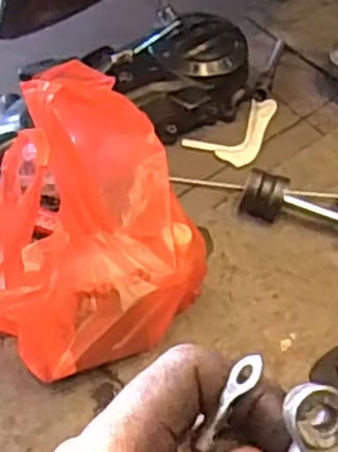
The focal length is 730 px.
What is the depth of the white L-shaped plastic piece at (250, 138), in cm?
99.5
